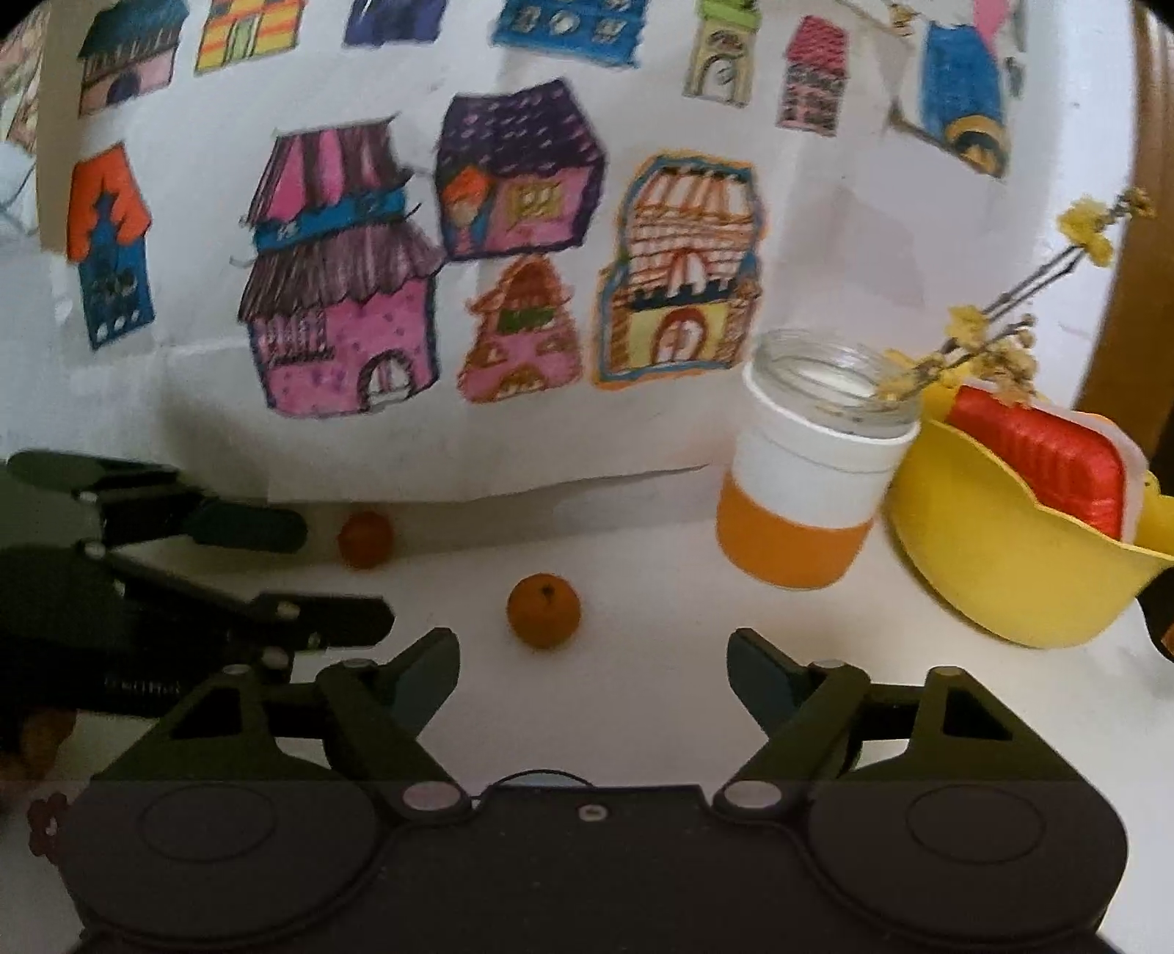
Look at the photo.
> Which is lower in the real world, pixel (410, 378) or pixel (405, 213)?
Pixel (410, 378) is lower.
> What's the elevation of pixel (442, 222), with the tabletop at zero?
Its height is 14.8 centimeters.
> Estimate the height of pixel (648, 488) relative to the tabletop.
Its height is 1.7 centimeters.
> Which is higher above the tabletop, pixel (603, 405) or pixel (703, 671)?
Pixel (603, 405) is higher.
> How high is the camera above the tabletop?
The camera is at 17.5 centimeters.
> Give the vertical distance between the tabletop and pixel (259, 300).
Its height is 12.5 centimeters.
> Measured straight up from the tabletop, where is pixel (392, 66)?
It's 20.6 centimeters up.
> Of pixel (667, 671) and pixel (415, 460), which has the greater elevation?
Pixel (415, 460) is higher.
